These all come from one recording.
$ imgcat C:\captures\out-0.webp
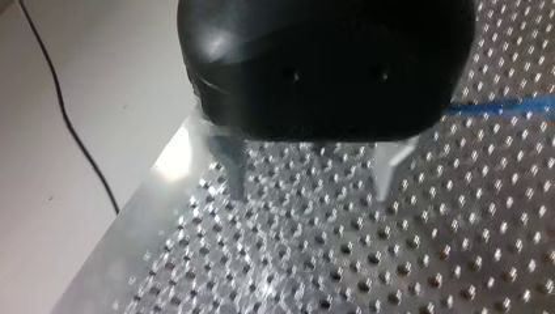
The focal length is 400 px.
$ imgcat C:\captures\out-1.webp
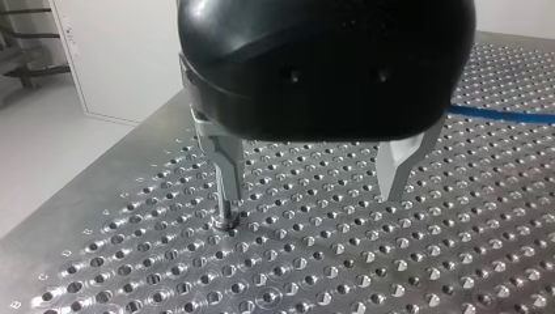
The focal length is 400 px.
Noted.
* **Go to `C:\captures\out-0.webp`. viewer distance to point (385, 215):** 29.0 centimetres
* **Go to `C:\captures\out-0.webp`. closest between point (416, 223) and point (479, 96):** Point (416, 223)
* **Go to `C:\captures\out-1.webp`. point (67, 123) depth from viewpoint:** 167.0 centimetres
